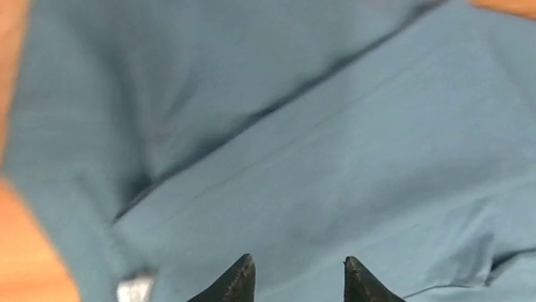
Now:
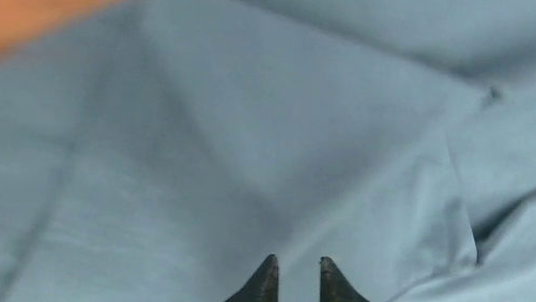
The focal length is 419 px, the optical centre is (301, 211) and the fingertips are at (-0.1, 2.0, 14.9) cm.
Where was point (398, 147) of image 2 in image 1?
[499, 178]
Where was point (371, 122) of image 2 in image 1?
[494, 153]
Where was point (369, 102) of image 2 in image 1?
[502, 138]
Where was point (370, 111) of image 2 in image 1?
[498, 144]
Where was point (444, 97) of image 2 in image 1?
out of view
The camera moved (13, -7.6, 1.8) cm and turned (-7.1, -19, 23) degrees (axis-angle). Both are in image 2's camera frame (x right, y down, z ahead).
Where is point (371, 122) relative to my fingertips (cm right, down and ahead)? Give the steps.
In image 1: (494, 153)
Lens distortion: small
Corrected for the turn = (494, 153) rotated by (7.1, 19, -23) degrees = (645, -47)
Disparity in x = 645 − 371 = 274 px
Pixels from centre = 645 − 301 = 344 px
Depth = (focal length × move right − pixels from centre × move ahead) ÷ disparity = (419 × 13 − 344 × 1.8) ÷ 274 = (5447 − 619.2) ÷ 274 = 4827.8 ÷ 274 = 17.6 cm
Right of the camera = (x − centre x) × depth ÷ focal length = (371 − 301) × 17.6 ÷ 419 = 2.9 cm
Down from the camera = (y − centre y) × depth ÷ focal length = (122 − 211) × 17.6 ÷ 419 = -3.7 cm
From the fingertips = (right, down, depth) − fingertips = (2.9, -3.7, 17.6) − (-0.1, 2.0, 14.9) = (3.0, -5.7, 2.7) cm
Would the fingertips close on that exact spot? no
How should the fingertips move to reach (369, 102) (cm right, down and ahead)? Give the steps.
In image 1: (502, 138)
Lens distortion: small
Corrected for the turn = (502, 138) rotated by (7.1, 19, -23) degrees = (650, -71)
Disparity in x = 650 − 369 = 281 px
Pixels from centre = 650 − 301 = 349 px
Depth = (focal length × move right − pixels from centre × move ahead) ÷ disparity = (419 × 13 − 349 × 1.8) ÷ 281 = (5447 − 628.2) ÷ 281 = 4818.8 ÷ 281 = 17.1 cm
Right of the camera = (x − centre x) × depth ÷ focal length = (369 − 301) × 17.1 ÷ 419 = 2.8 cm
Down from the camera = (y − centre y) × depth ÷ focal length = (102 − 211) × 17.1 ÷ 419 = -4.4 cm
From the fingertips = (right, down, depth) − fingertips = (2.8, -4.4, 17.1) − (-0.1, 2.0, 14.9) = (2.9, -6.4, 2.2) cm
Would the fingertips close on that exact spot? no
